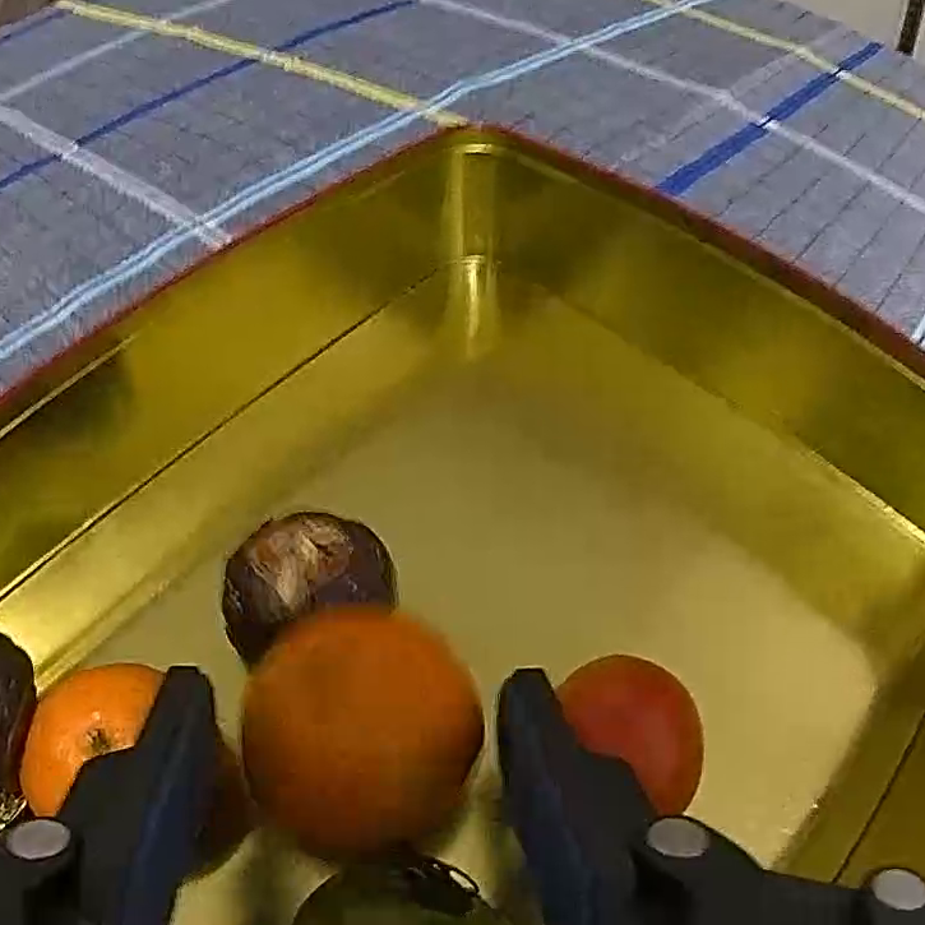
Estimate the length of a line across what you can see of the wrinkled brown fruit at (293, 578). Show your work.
Real size ~ 3.4 cm
Endpoints: (221, 609), (381, 542)
Size in the image = sqrt((381 - 221)**2 + (609 - 542)**2) = 173 px
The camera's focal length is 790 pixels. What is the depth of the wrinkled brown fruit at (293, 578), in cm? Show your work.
Distance from the camera = focal length * real size / size in the image = 790 * 3.4 / 173 = 15.5 cm
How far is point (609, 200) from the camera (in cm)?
17.6
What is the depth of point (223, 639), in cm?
16.5
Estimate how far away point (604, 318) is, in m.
0.202
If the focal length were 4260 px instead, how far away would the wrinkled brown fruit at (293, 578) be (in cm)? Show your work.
Distance from the camera = focal length * real size / size in the image = 4260 * 3.4 / 173 = 83.7 cm
